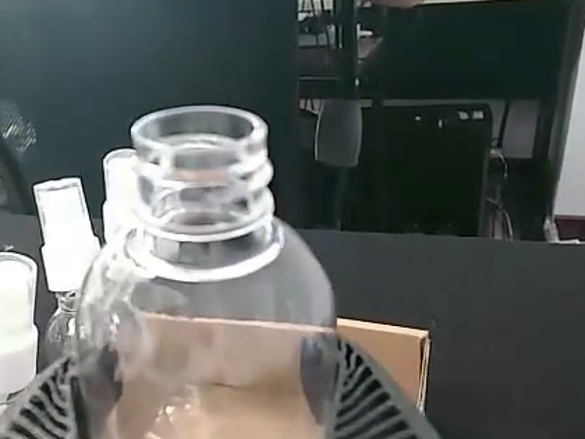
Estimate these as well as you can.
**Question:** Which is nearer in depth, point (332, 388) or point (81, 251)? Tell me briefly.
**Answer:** Point (332, 388), I think.

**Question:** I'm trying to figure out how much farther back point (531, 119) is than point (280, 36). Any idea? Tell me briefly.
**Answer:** About 94.1 cm further away.

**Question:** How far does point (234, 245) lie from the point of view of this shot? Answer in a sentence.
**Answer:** I'd estimate 10.4 cm.

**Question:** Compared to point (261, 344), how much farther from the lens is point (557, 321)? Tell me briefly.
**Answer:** 27.6 cm.

